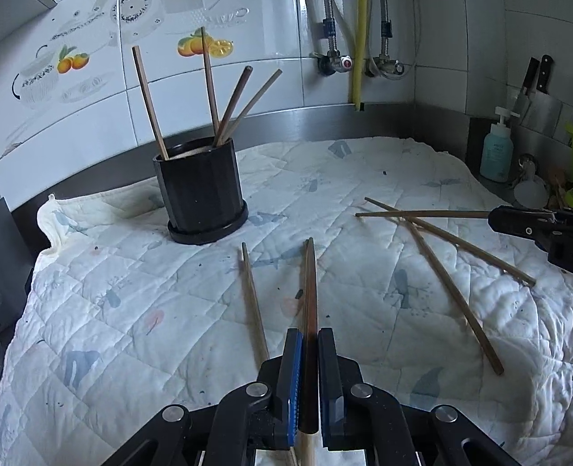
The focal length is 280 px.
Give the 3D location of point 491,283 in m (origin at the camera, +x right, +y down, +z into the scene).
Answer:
(0.198, 0.044, 0.209)

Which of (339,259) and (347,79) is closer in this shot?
(339,259)

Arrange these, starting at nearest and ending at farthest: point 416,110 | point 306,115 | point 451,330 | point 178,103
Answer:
point 451,330 → point 178,103 → point 306,115 → point 416,110

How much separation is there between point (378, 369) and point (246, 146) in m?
0.44

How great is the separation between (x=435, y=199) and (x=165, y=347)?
39.3 centimetres

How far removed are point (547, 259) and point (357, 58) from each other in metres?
0.52

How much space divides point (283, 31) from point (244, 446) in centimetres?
58.8

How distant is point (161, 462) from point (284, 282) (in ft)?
0.70

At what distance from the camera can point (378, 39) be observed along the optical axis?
487 mm

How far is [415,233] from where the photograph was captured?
290mm

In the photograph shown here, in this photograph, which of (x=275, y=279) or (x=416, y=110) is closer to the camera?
(x=275, y=279)

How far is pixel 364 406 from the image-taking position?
0.06 meters

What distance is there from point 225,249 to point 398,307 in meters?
0.20

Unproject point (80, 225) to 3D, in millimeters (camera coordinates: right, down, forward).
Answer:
(-375, -26, 396)

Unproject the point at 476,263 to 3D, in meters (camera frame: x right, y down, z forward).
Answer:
(0.198, 0.027, 0.237)

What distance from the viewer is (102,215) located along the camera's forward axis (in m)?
0.41

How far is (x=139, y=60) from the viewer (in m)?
0.21

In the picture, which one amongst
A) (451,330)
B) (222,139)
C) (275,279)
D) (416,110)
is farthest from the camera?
(416,110)

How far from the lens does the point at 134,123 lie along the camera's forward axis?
1.346 ft

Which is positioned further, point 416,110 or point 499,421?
point 416,110

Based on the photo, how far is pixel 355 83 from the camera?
0.53 metres

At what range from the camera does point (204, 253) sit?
0.31 meters

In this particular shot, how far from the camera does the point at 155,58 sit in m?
0.37
